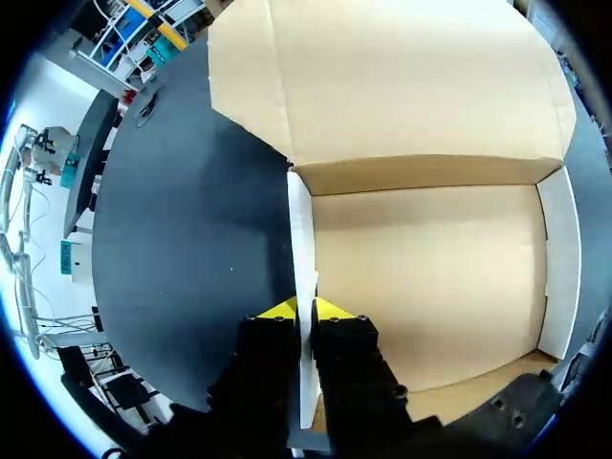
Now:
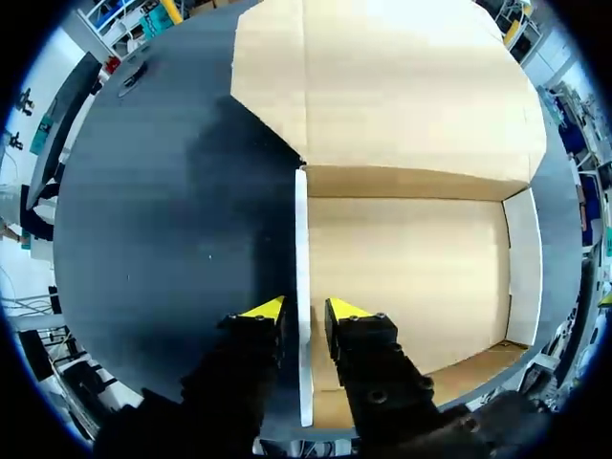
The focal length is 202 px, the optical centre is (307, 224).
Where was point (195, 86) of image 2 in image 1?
[202, 107]
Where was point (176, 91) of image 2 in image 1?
[186, 114]
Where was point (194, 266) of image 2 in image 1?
[216, 274]
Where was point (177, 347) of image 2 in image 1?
[205, 351]
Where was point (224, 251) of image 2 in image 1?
[240, 258]
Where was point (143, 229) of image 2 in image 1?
[170, 245]
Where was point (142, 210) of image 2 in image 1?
[168, 228]
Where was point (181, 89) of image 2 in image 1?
[190, 111]
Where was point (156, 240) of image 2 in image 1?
[181, 253]
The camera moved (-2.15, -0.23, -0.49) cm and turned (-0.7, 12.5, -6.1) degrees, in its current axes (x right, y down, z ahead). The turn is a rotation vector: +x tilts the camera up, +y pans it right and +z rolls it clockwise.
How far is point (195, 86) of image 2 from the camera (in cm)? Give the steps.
In image 1: (202, 107)
Lens distortion: too large to triangulate
Estimated depth ≈ 15.5 cm
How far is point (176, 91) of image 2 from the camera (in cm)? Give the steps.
In image 1: (186, 114)
Lens distortion: too large to triangulate
Estimated depth ≈ 15.7 cm
